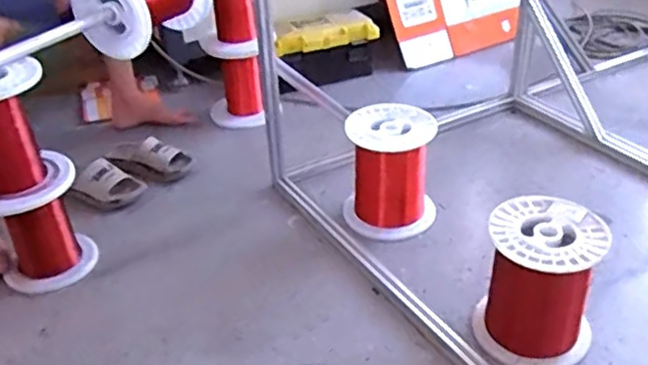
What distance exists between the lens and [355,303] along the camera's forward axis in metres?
1.262

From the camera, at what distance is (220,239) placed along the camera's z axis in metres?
1.506

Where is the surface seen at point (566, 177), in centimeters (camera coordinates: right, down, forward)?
(60.6, -1.1, 163.0)

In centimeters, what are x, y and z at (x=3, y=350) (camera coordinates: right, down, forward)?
(-58.5, 30.7, 121.6)

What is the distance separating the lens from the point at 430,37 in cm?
220.5

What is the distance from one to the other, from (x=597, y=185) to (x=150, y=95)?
4.092 ft

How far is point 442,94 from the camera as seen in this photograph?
6.881ft

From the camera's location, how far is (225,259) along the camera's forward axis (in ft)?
4.776

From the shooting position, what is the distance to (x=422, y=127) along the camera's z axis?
139.9cm

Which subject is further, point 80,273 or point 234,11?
point 234,11

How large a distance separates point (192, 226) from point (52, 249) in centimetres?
32.4

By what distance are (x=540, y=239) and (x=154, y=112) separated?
1.233 m

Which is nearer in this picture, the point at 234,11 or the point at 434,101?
the point at 234,11

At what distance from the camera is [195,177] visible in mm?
1650

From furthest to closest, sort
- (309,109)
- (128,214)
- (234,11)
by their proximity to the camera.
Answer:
(309,109) → (234,11) → (128,214)

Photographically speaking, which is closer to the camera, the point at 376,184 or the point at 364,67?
the point at 376,184

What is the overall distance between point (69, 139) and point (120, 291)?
0.669 meters

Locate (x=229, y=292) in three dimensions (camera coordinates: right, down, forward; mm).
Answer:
(-195, 228, 1368)

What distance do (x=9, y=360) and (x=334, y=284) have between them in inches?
24.15

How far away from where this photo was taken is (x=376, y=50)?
2.158 m

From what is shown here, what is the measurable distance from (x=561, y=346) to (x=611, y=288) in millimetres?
217

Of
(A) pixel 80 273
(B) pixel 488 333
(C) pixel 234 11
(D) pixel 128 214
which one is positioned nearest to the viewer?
(B) pixel 488 333

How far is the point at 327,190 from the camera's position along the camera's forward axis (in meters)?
1.621
